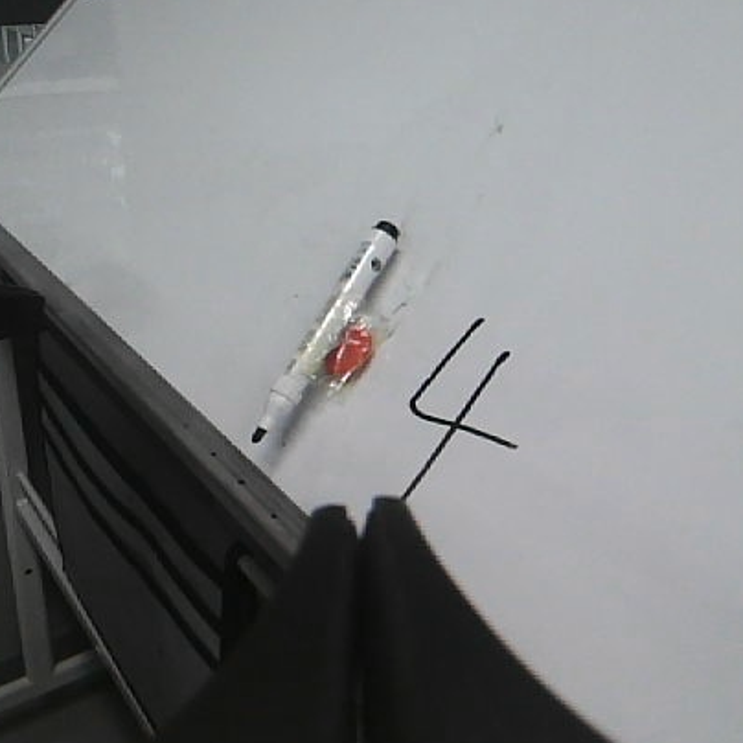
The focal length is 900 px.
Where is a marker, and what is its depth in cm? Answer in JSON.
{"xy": [376, 252], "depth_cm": 47.5}
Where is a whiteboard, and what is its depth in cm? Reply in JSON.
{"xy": [644, 131], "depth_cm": 41.9}
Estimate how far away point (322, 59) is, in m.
0.611
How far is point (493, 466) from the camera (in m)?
0.377
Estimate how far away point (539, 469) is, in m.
0.364
